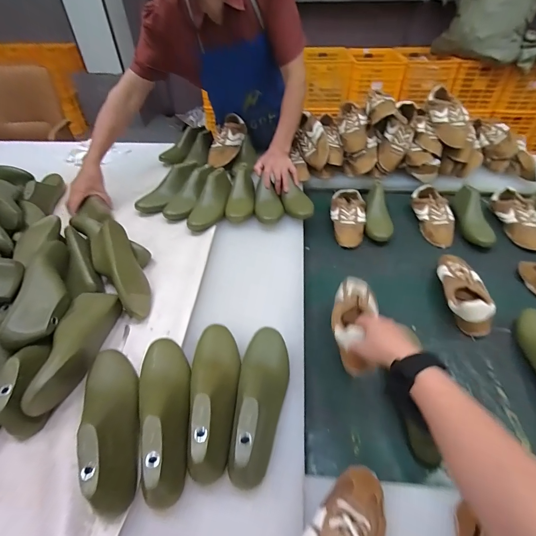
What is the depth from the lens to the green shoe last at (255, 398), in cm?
47.9
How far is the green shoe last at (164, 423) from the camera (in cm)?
46.8
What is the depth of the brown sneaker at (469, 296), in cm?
69.8
